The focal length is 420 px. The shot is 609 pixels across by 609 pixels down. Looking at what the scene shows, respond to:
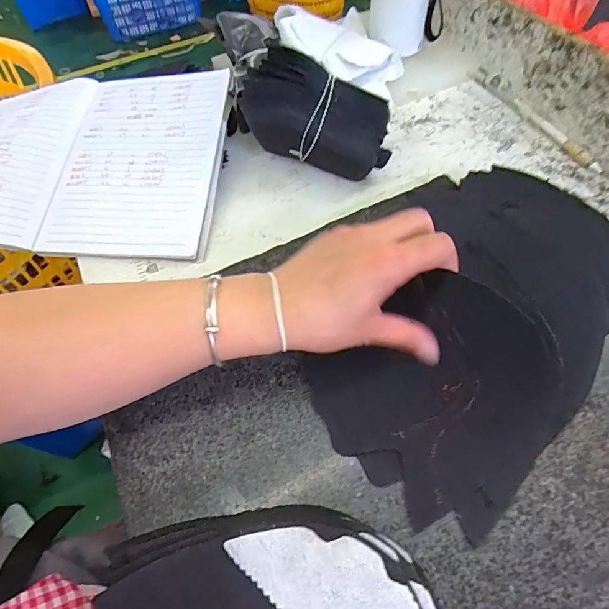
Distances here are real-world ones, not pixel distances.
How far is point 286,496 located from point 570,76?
502mm

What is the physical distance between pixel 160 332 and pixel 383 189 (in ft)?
0.995

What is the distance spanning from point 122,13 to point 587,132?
2305 millimetres

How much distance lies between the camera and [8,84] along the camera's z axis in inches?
25.51

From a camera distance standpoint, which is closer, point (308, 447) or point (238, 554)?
point (238, 554)

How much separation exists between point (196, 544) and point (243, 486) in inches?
2.05

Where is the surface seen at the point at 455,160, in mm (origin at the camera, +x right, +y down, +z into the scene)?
(171, -164, 476)

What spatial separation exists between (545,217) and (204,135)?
1.145ft

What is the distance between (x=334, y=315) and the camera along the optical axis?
26.3 centimetres

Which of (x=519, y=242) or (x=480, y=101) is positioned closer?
(x=519, y=242)

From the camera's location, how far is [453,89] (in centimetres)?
54.4

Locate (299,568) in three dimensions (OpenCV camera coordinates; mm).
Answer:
(-2, 141, 224)

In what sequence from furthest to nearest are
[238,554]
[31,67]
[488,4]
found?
[31,67]
[488,4]
[238,554]

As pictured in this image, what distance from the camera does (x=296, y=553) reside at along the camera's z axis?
0.228m

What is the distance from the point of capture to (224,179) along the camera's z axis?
47.7 centimetres

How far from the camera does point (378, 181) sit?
1.510 feet

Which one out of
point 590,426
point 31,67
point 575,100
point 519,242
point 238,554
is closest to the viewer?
point 238,554

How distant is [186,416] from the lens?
1.027 ft

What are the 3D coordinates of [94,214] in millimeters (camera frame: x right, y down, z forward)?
(-218, -94, 436)

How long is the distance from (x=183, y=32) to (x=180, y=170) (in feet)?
6.935

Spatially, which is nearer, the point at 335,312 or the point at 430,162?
the point at 335,312

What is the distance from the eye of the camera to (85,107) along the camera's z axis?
498mm

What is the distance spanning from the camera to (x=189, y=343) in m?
0.258
